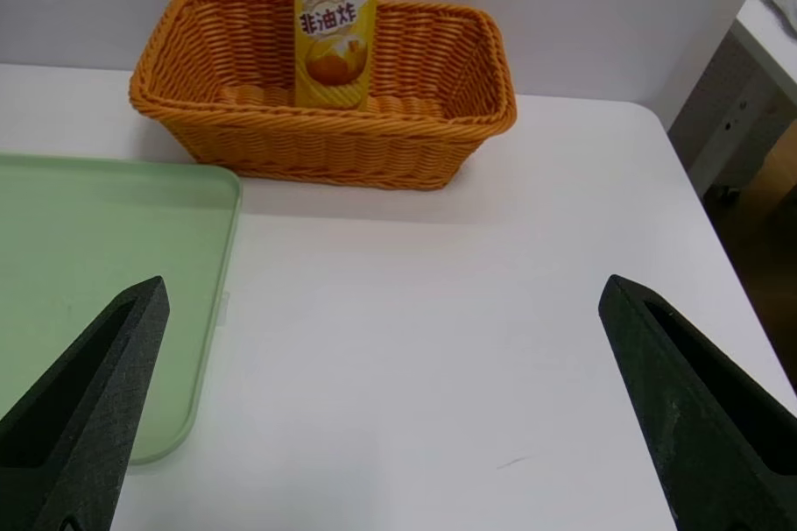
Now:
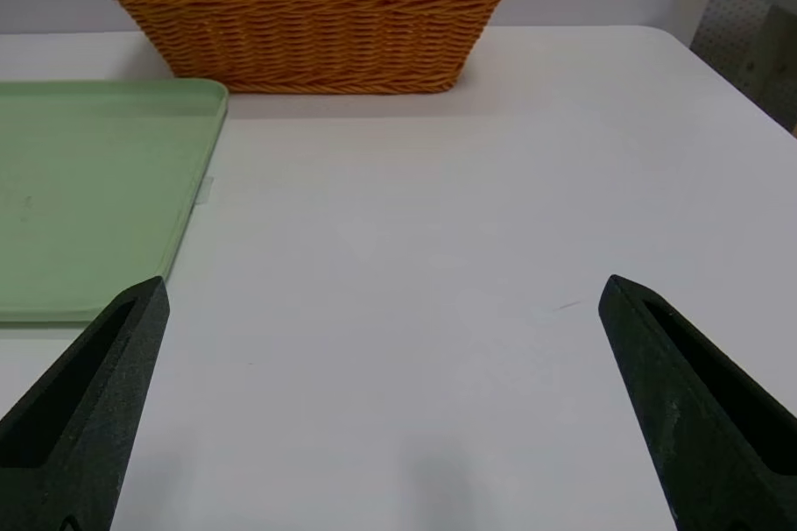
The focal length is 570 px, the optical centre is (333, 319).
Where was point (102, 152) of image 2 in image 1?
[131, 253]
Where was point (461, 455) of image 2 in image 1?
out of view
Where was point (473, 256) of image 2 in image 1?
[446, 402]
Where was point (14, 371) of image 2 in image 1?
hidden
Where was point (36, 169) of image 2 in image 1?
[73, 272]
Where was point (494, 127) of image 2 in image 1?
[479, 241]
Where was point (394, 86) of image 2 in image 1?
[394, 183]
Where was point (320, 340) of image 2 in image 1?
[318, 488]
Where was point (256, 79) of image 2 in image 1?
[268, 169]
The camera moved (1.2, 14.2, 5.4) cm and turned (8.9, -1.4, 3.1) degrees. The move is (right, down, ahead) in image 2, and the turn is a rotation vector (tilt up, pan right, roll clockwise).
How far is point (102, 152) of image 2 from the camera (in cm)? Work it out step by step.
In image 1: (131, 253)
Lens distortion: small
Without the rotation = (131, 253) rotated by (-8.9, 1.4, -3.1) degrees = (147, 352)
Disparity in y = 352 - 152 = 200 px
Pixels from centre = 352 - 319 = 33 px
Depth = (focal length * move down - pixels from centre * move ahead) / disparity = (570 * 14.2 - 33 * 5.4) / 200 = (8094 - 178.2) / 200 = 7915.8 / 200 = 39.6 cm
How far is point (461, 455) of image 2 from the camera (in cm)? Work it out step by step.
In image 1: out of view, so can't triangulate
Depth: about 21.8 cm
